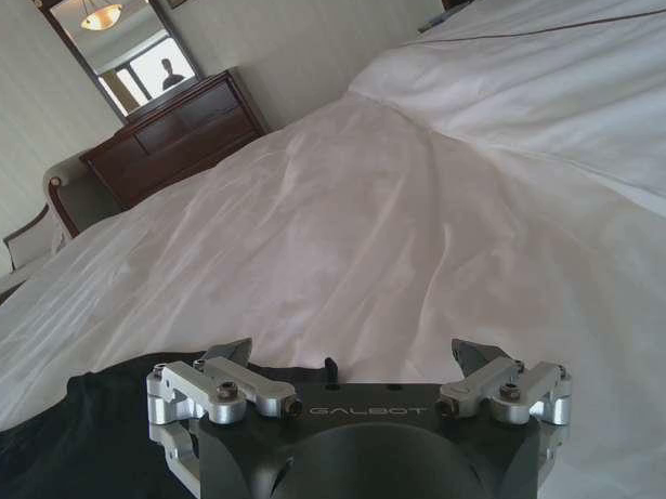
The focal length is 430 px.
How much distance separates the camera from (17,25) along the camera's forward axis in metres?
2.86

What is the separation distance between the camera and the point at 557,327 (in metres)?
0.26

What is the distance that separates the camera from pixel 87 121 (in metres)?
3.16

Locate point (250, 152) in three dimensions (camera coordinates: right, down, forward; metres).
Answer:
(-0.245, -0.290, 1.261)

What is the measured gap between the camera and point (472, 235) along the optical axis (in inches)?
14.96

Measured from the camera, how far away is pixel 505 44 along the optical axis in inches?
23.83

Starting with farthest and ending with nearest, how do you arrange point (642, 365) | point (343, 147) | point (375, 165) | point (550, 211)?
point (343, 147), point (375, 165), point (550, 211), point (642, 365)

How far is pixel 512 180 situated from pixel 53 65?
3.56 metres

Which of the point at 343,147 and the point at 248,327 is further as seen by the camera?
the point at 343,147

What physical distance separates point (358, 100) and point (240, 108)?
184.3 centimetres

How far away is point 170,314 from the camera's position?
540mm

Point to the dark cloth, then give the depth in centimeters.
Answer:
(67, 443), 41.1 centimeters

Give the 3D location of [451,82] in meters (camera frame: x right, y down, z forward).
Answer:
(0.186, -0.264, 0.668)

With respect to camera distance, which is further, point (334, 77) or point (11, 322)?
point (334, 77)

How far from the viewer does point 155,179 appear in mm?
2919

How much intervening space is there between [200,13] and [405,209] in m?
3.12

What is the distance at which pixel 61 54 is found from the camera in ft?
9.71

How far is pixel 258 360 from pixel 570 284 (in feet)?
0.87
